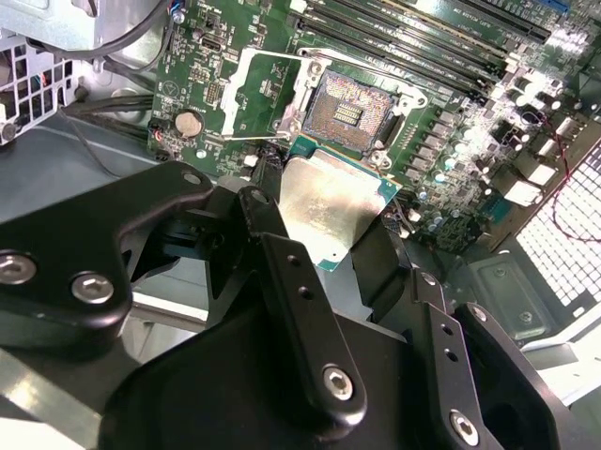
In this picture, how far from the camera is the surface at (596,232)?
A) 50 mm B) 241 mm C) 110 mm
B)
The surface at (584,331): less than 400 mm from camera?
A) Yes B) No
A)
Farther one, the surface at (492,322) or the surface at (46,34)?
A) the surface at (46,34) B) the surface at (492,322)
A)
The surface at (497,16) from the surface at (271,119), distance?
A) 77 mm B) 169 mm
B)
